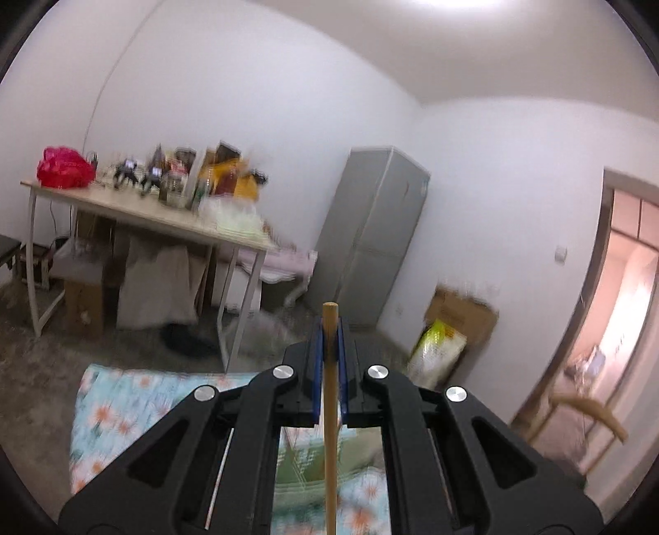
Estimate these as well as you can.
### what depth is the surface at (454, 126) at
Estimated at 86.8 inches.

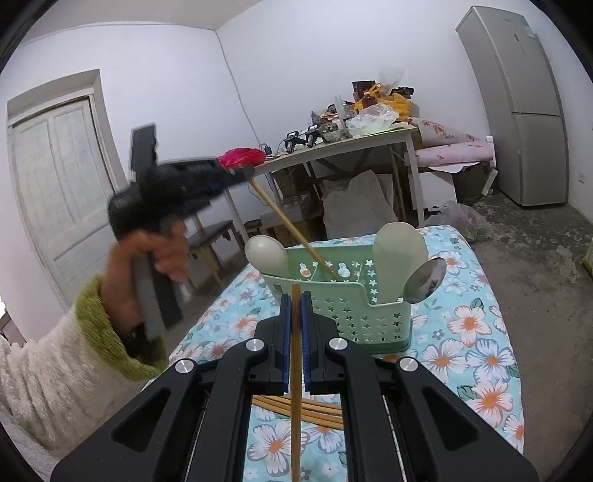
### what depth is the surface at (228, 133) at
Estimated at 83.9 inches.

